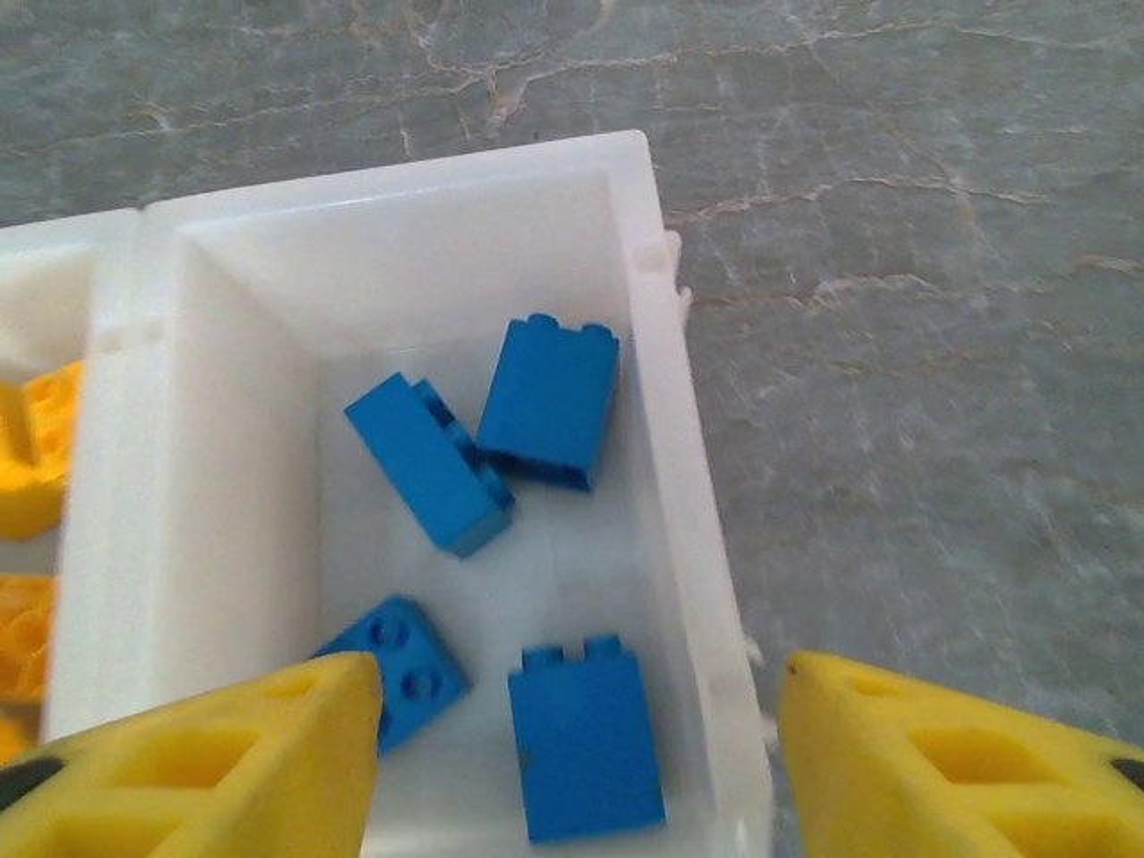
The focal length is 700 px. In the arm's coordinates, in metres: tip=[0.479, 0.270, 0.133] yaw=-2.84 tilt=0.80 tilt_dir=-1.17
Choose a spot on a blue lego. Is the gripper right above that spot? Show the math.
Blue lego: at (585, 749)
Going straight down, the gripper lands at: (614, 680)
Offset right in the picture ~ -0.007 m
Offset up in the picture ~ -0.016 m
Picture right, in the arm's axes = (cos(yaw), sin(yaw)) = (cos(-2.84), sin(-2.84)) = (-0.955, -0.297)
Picture up, in the arm's axes = (-sin(yaw), cos(yaw)) = (0.297, -0.955)
Move = offset right * picture right + offset up * picture up = -0.007 * (-0.955, -0.297) + (-0.016) * (0.297, -0.955) = (0.002, 0.017) m
New position = tip + move = (0.479, 0.270) + (0.002, 0.017) = (0.481, 0.287) m
Length of the move = sqrt(0.002**2 + 0.017**2) = 0.017 m
Lined up (within 0.02 m)? 0.017 < 0.02, so yes
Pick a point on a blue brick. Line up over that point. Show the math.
Blue brick: at (546, 415)
Going straight down, the gripper lands at: (614, 680)
Offset right in the picture ~ -0.017 m
Offset up in the picture ~ 0.067 m
Picture right, in the arm's axes = (cos(yaw), sin(yaw)) = (cos(-2.84), sin(-2.84)) = (-0.955, -0.297)
Picture up, in the arm's axes = (-sin(yaw), cos(yaw)) = (0.297, -0.955)
Move = offset right * picture right + offset up * picture up = -0.017 * (-0.955, -0.297) + 0.067 * (0.297, -0.955) = (0.036, -0.059) m
New position = tip + move = (0.479, 0.270) + (0.036, -0.059) = (0.515, 0.211) m
Length of the move = sqrt(0.036**2 + (-0.059)**2) = 0.069 m
Lined up to begin with (within 0.02 m)? 0.069 >= 0.02, so no
